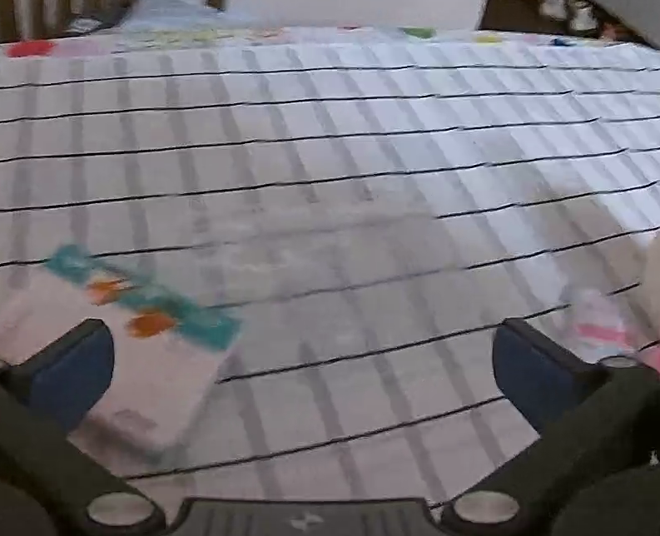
Pick the farther one: the folded white cloth at column 136, row 355 or the table at column 311, row 139.
A. the table
B. the folded white cloth
A.
which one closer to camera, the surface at column 583, row 508 or the surface at column 404, row 412?
A. the surface at column 583, row 508
B. the surface at column 404, row 412
A.
What's the camera's distance to the surface at column 564, row 344?
A. 16.5 cm
B. 78.2 cm
C. 35.9 cm
C.
